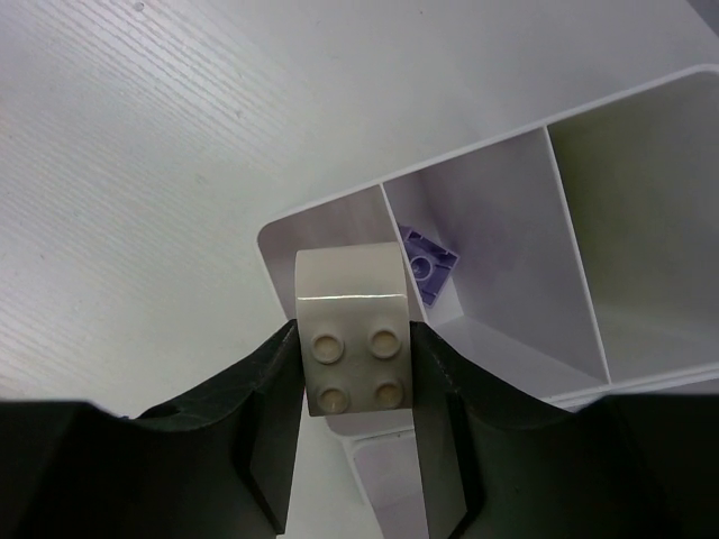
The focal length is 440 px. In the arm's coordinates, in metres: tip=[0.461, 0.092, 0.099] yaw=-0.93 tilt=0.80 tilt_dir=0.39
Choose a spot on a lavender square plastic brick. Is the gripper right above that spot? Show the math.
Lavender square plastic brick: pixel (433, 263)
Going straight down, the gripper lands at: (355, 329)
Offset right in the image ≈ 0.058 m
Offset up in the image ≈ 0.016 m
Image right, in the arm's axes = (cos(yaw), sin(yaw)) = (cos(-0.93), sin(-0.93)) = (0.598, -0.802)
Image up, in the arm's axes = (-sin(yaw), cos(yaw)) = (0.802, 0.598)
Move = offset right × image right + offset up × image up = 0.058 × (0.598, -0.802) + 0.016 × (0.802, 0.598) = (0.048, -0.037) m
Target = tip + move = (0.461, 0.092) + (0.048, -0.037) = (0.509, 0.055) m
Distance to move = √(0.048² + (-0.037)²) = 0.061 m
Lined up (within 0.02 m)? 0.061 ≥ 0.02, so no
